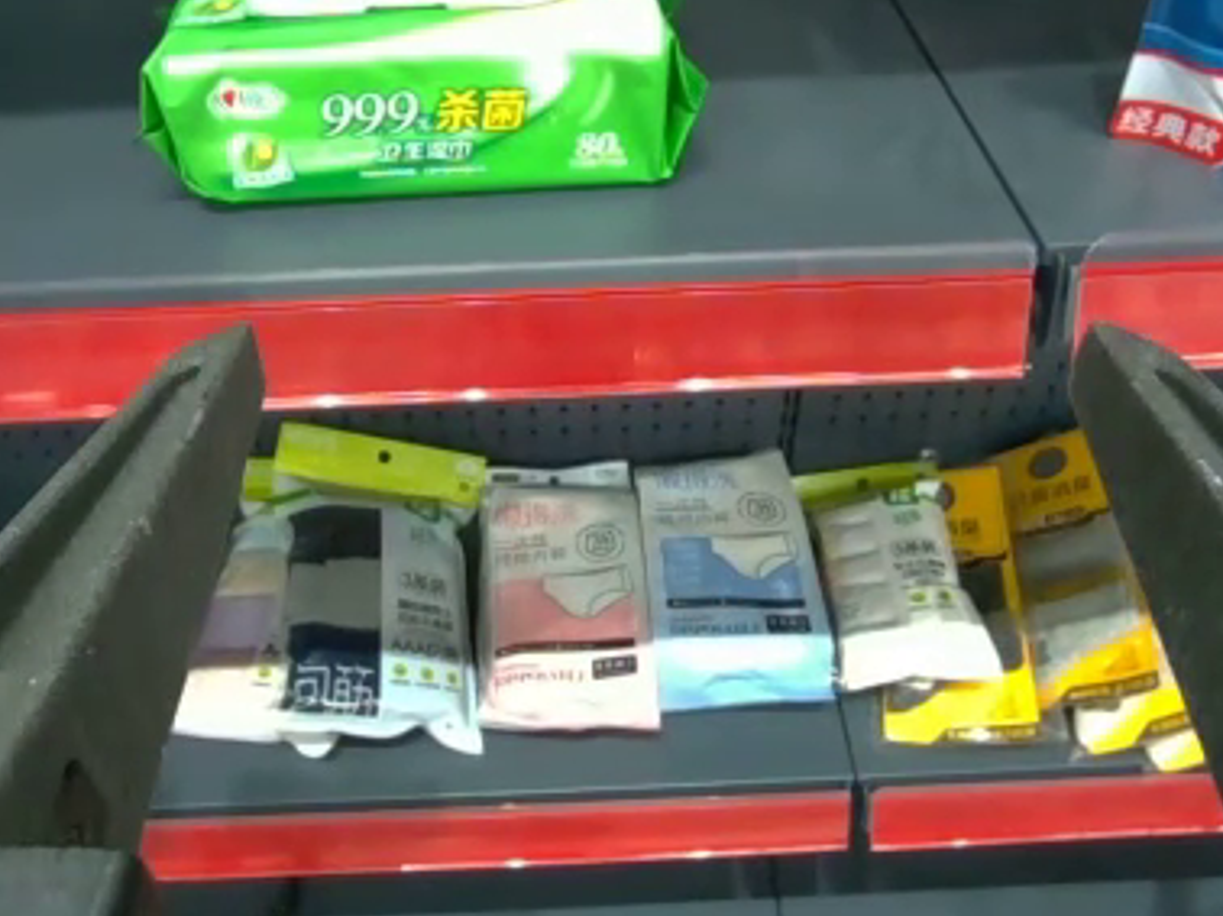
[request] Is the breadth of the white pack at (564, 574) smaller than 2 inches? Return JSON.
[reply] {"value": false}
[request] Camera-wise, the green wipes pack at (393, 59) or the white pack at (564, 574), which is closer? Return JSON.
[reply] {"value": "green wipes pack"}
